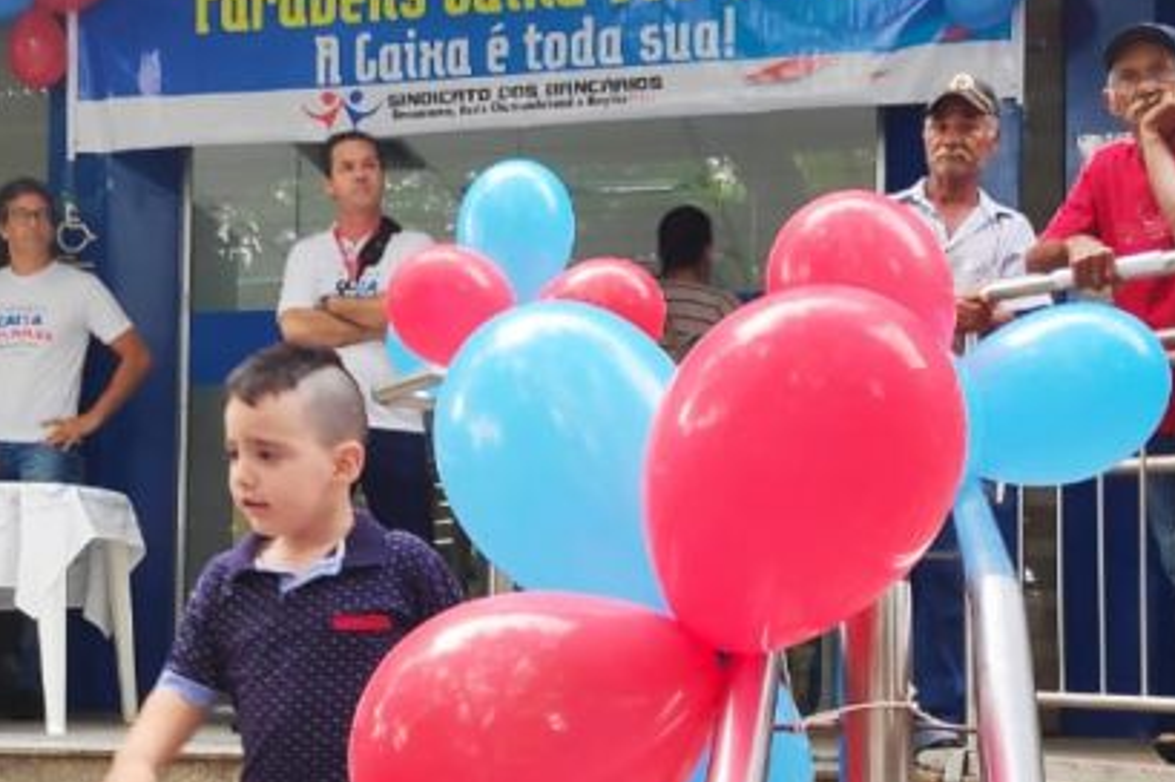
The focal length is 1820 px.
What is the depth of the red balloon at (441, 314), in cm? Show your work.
Edges: (399, 343), (489, 258)
Actual span ≈ 21.1 cm
Span in the image = √((489 - 399)² + (343 - 258)²) = 124 px
Depth = focal length · actual span / span in the image = 1820 · 21.1 / 124 = 309.7 cm
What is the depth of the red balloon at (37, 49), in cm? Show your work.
Edges: (37, 8), (37, 91)
Actual span ≈ 32.4 cm
Span in the image = 91 - 8 = 83 px
Depth = focal length · actual span / span in the image = 1820 · 32.4 / 83 = 710.5 cm
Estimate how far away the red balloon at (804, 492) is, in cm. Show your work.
Edges: (795, 288), (795, 645)
Actual span ≈ 22.8 cm
Span in the image = 645 - 288 = 357 px
Depth = focal length · actual span / span in the image = 1820 · 22.8 / 357 = 116.2 cm
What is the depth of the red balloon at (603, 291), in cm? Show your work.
Edges: (547, 283), (665, 328)
Actual span ≈ 17.9 cm
Span in the image = √((665 - 547)² + (328 - 283)²) = 126 px
Depth = focal length · actual span / span in the image = 1820 · 17.9 / 126 = 258.6 cm
